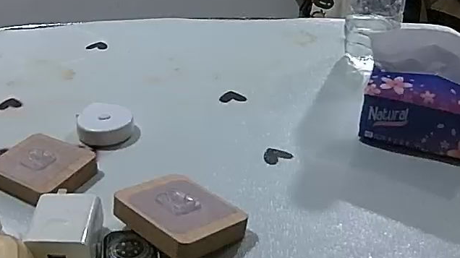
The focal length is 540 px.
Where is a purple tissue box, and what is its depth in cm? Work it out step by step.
Location: (425, 113)
Endpoints: (420, 151), (435, 75)
Size in the image = √((435 − 420)² + (151 − 75)²) = 77 px
Physical size ≈ 6.6 cm
Depth = focal length × physical size / size in the image = 540 × 6.6 / 77 = 46.3 cm
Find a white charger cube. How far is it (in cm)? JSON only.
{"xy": [64, 238], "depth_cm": 30.7}
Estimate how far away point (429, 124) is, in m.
0.435
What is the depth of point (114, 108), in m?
0.466
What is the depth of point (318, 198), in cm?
39.5
